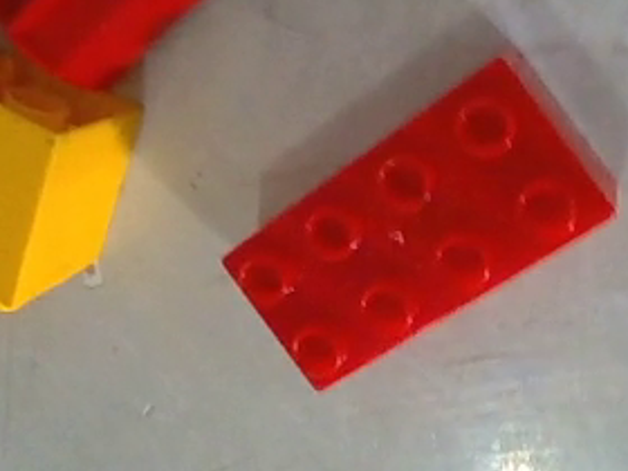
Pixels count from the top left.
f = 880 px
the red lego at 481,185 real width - 1.2 in.
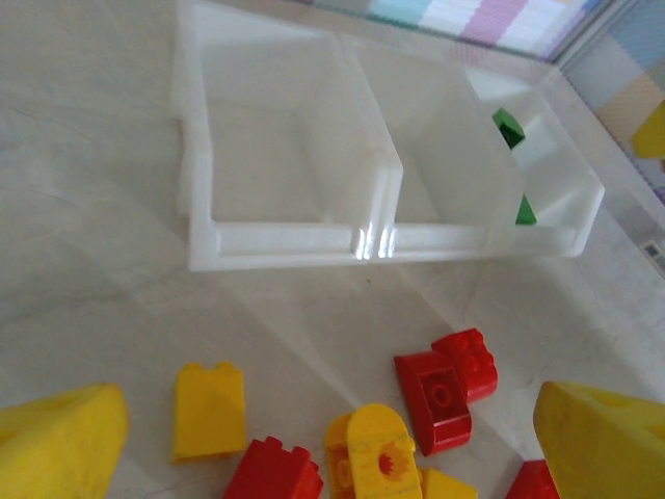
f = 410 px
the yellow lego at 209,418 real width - 1.3 in.
